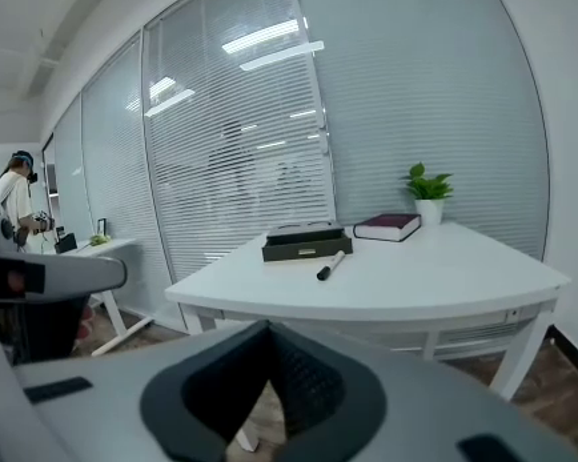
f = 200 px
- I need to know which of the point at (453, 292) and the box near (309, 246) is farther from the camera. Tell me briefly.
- The box near (309, 246), I'd say.
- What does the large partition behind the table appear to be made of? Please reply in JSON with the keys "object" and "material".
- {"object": "partition", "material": "glass"}
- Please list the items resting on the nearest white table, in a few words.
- Potted plant, book, dark box, marker
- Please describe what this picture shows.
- A robot's gripper faces a white table holding a potted plant, a book, a dark box and a marker, in a room with glass partitions and blinds, while a person wearing a headset stands at the left.
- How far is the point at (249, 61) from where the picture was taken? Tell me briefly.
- Close to 77.6 centimetres.
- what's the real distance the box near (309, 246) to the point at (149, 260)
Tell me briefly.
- That's roughly 128.4 centimetres.
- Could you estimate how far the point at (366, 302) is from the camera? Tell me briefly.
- Close to 28.8 centimetres.
